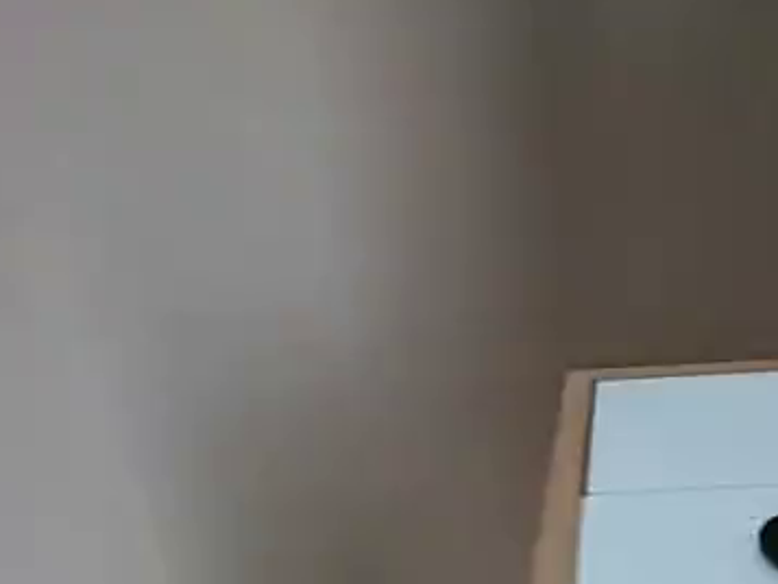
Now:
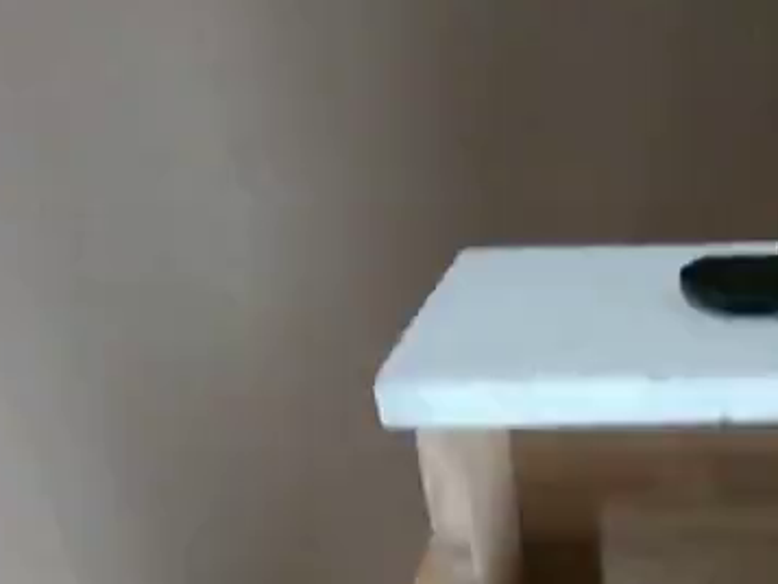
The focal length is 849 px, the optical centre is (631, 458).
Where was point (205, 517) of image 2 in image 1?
[295, 533]
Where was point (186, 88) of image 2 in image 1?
[300, 153]
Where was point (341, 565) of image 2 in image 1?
[417, 575]
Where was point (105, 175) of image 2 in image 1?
[225, 229]
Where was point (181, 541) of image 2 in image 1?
[272, 555]
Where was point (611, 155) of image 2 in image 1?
[669, 205]
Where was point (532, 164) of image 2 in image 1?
[600, 213]
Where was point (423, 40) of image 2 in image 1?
[508, 109]
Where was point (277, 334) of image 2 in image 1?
[369, 365]
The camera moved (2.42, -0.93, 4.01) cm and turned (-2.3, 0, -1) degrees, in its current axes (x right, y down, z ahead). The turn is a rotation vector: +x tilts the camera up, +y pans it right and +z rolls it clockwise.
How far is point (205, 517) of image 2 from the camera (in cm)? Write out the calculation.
Same point in image 1: (295, 533)
Lens distortion: small
Corrected for the turn = (295, 533) rotated by (2.3, 0, 1) degrees = (295, 493)
Shift in x = 295 − 205 = 90 px
Pixels from centre = 295 − 631 = -336 px
Depth = (focal length × move right − pixels from centre × move ahead) / shift = (849 × 2.42 − (-336) × 4.01) / 90 = (2054.58 − (-1347.36)) / 90 = 3401.94 / 90 = 37.8 cm
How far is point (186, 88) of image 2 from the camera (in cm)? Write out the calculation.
Same point in image 1: (300, 153)
Lens distortion: small
Corrected for the turn = (300, 153) rotated by (2.3, 0, 1) degrees = (301, 108)
Shift in x = 301 − 186 = 115 px
Pixels from centre = 301 − 631 = -330 px
Depth = (focal length × move right − pixels from centre × move ahead) / shift = (849 × 2.42 − (-330) × 4.01) / 115 = (2054.58 − (-1323.3)) / 115 = 3377.88 / 115 = 29.4 cm
